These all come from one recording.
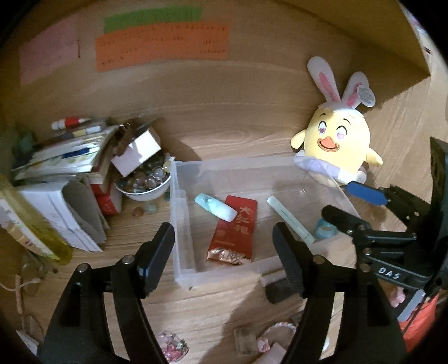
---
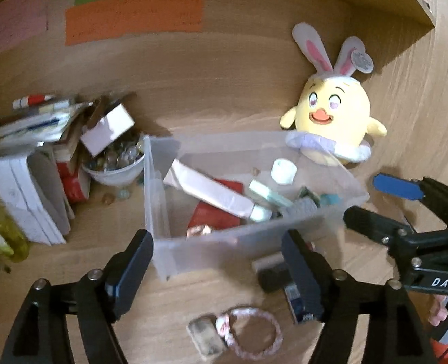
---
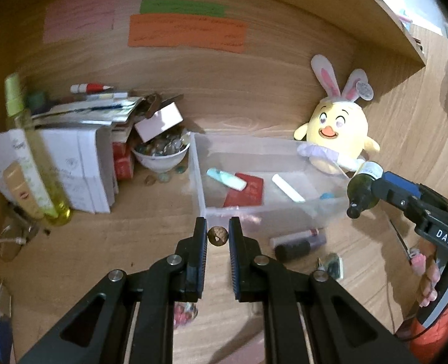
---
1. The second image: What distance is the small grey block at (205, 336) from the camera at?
0.155 m.
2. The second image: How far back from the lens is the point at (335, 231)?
0.270 m.
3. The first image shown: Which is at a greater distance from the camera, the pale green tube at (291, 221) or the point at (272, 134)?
The point at (272, 134).
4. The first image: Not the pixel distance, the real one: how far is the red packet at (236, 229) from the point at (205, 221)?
0.053 m.
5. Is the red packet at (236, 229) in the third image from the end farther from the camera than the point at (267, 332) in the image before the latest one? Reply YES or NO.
YES.
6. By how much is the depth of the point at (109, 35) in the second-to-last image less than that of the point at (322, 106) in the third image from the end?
0.085 m.
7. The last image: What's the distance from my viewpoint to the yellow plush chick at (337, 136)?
0.344 m.
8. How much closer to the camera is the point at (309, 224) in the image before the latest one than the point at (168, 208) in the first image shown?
0.063 m.
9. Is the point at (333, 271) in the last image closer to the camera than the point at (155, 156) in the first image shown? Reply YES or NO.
YES.
